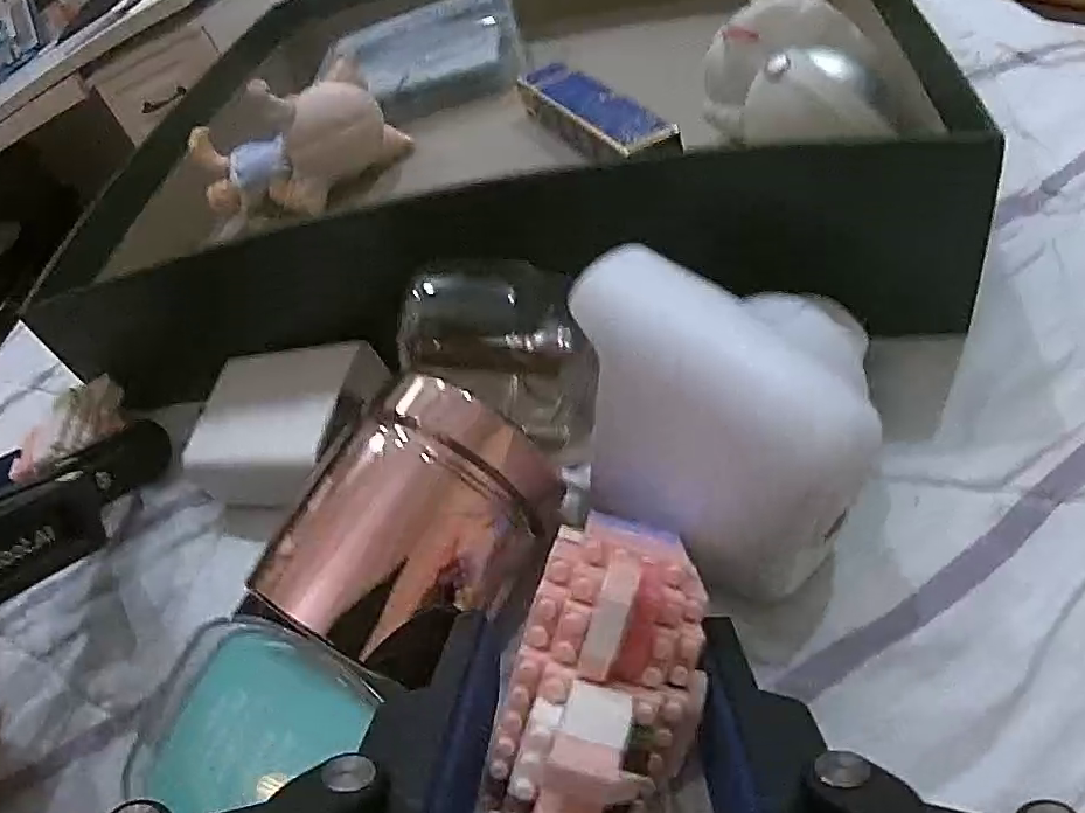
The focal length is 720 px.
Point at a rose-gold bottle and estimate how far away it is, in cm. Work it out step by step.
Location: (416, 526)
Opposite edges: (331, 642), (500, 417)
Size in pixels = √((500 - 331)² + (642 - 417)²) = 281 px
Physical size ≈ 4.9 cm
Depth = focal length · physical size / size in pixels = 720 · 4.9 / 281 = 12.6 cm
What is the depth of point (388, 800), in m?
0.075
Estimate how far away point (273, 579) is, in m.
0.118
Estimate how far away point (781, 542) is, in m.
0.113
